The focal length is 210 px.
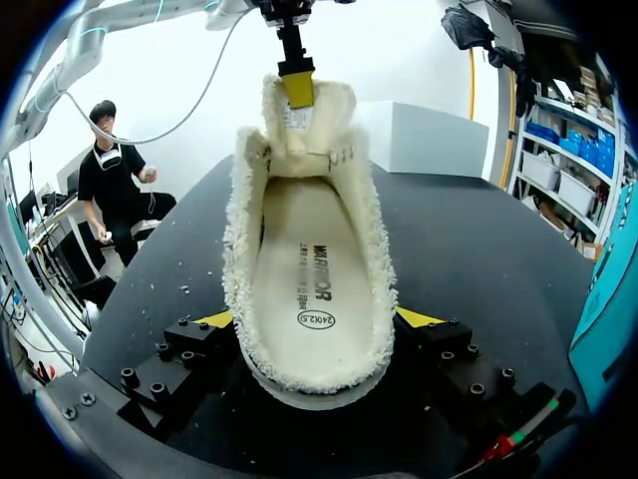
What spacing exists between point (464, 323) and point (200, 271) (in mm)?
207

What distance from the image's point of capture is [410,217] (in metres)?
0.234

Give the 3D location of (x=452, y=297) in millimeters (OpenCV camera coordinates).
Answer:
(98, 45, 130)

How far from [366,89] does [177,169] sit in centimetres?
154.8

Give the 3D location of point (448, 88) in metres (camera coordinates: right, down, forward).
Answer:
(1.019, -1.186, 1.127)

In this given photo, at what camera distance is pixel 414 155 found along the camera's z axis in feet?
1.205

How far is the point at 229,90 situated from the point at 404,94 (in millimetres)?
1253

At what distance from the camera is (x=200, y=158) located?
1315mm

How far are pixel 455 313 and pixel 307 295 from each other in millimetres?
103

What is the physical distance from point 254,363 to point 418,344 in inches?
2.63

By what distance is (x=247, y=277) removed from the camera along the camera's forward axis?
9.3cm

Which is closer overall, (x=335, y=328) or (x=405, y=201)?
(x=335, y=328)

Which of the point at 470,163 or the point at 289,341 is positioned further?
the point at 470,163

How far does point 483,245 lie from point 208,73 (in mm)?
1682

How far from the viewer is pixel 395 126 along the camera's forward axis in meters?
0.332

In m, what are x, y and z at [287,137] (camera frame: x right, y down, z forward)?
(-0.024, -0.075, 0.144)

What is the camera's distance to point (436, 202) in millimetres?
272

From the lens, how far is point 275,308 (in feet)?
0.328

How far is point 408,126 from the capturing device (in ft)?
1.088

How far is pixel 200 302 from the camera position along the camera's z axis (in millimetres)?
130

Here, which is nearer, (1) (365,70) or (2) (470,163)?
(2) (470,163)

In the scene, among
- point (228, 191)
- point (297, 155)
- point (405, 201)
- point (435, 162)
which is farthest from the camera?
point (435, 162)

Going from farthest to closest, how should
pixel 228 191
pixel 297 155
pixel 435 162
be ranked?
pixel 435 162
pixel 228 191
pixel 297 155
